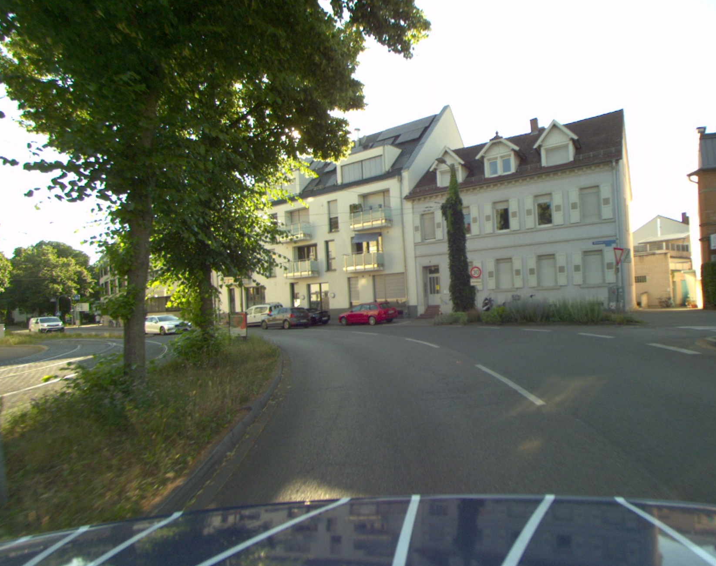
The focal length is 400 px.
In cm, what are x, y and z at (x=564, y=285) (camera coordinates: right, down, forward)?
(1201, 15, 2138)

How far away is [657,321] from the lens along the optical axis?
15.0 meters

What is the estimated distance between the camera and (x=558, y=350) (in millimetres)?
9267

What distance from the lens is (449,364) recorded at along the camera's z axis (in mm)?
8788

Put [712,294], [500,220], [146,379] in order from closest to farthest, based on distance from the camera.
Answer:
[146,379], [712,294], [500,220]

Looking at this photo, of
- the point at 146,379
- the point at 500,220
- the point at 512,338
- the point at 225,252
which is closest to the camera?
the point at 146,379

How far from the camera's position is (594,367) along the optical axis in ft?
23.3

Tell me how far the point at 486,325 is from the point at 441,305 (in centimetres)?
840

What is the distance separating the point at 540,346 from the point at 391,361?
4187mm

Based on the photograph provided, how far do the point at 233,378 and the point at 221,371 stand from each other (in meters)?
1.10

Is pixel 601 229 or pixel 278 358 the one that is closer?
pixel 278 358

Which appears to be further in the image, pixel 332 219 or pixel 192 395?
pixel 332 219

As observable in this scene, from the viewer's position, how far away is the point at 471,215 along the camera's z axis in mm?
24907

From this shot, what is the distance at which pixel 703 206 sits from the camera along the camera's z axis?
67.0 ft

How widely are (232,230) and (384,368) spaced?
17.1 ft

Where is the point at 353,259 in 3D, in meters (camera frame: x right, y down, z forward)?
(-0.09, -1.68, 29.62)

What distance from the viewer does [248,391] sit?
6196 millimetres

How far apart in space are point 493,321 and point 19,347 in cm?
2976

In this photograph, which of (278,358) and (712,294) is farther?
(712,294)

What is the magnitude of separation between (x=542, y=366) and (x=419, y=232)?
2040 cm

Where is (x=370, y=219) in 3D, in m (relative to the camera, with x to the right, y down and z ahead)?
(1.11, -4.51, 28.65)

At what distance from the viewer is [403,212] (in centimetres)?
2796

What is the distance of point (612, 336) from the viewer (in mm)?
11110
